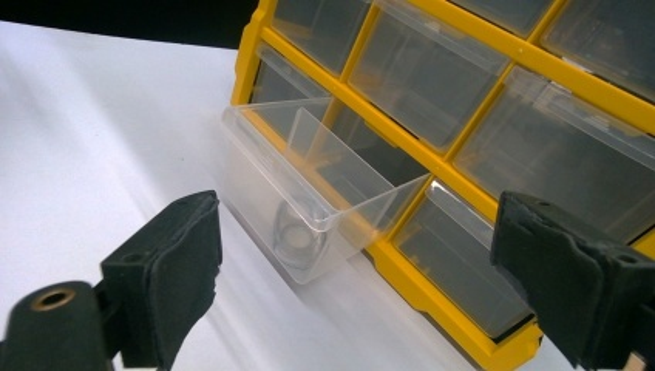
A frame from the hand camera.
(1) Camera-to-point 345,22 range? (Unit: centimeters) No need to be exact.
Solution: 30 cm.
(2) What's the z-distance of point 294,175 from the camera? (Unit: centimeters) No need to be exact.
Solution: 21 cm.
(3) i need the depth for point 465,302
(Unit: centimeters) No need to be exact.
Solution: 27 cm.
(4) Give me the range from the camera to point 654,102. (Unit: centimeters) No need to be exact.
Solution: 18 cm.
